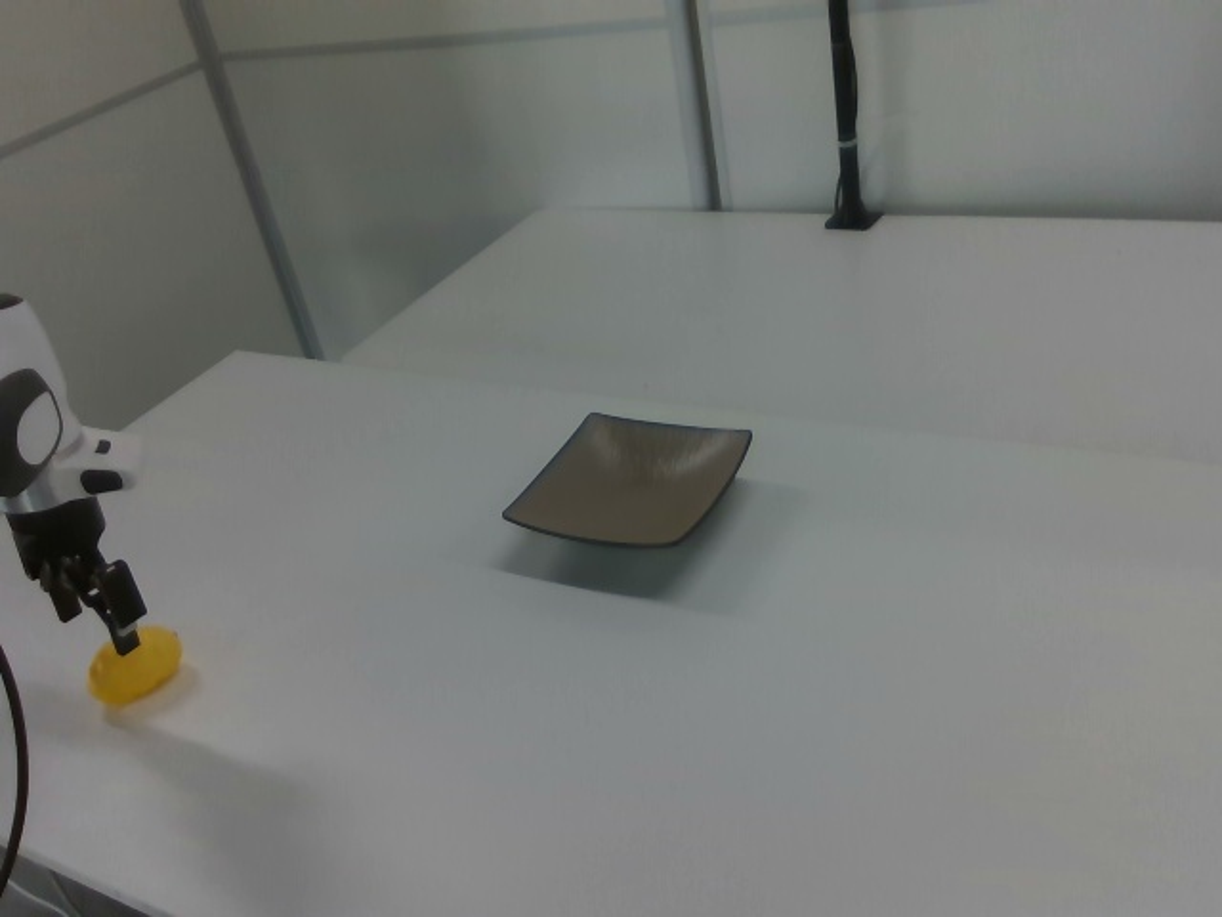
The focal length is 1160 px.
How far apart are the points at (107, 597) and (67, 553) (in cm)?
5.2
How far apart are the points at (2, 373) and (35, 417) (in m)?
0.041
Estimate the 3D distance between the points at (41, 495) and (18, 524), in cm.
4.5
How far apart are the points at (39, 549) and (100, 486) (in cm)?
8.4
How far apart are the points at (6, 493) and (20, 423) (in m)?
0.057
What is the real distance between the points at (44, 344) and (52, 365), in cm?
1.9
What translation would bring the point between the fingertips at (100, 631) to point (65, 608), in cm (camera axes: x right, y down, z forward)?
-3.9, -2.0, 1.3
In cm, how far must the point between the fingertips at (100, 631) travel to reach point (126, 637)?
6.0
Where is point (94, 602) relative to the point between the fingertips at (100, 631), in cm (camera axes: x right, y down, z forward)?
2.3, -3.5, -6.3
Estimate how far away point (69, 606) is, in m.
1.129
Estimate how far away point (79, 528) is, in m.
1.020
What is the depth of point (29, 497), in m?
0.978
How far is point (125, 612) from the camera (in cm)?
105.0
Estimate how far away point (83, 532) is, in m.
1.025
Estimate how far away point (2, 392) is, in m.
0.879
